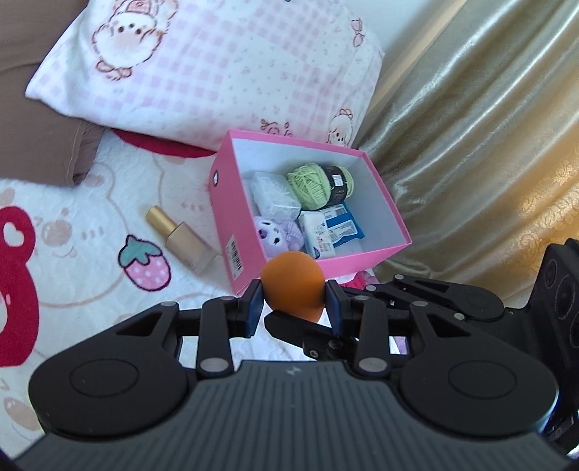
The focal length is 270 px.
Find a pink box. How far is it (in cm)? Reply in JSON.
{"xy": [246, 153], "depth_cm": 39.9}
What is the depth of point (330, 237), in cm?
43.9
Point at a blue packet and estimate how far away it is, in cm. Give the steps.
Position in the image: (342, 226)
Edges: (334, 205), (349, 240)
Size in the image = sqrt((349 - 334)**2 + (240 - 205)**2) = 38 px
Real size ~ 7.0 cm
Depth = focal length * real size / size in the image = 270 * 7.0 / 38 = 49.7 cm
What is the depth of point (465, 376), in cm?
4.9
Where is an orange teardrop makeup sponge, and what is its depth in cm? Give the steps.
Position in the image: (292, 278)
Edges: (285, 312), (303, 253)
Size in the image = sqrt((303 - 285)**2 + (312 - 253)**2) = 62 px
Real size ~ 3.4 cm
Depth = focal length * real size / size in the image = 270 * 3.4 / 62 = 14.8 cm
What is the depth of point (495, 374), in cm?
4.6
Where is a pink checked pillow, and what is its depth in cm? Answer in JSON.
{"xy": [184, 71], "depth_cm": 31.4}
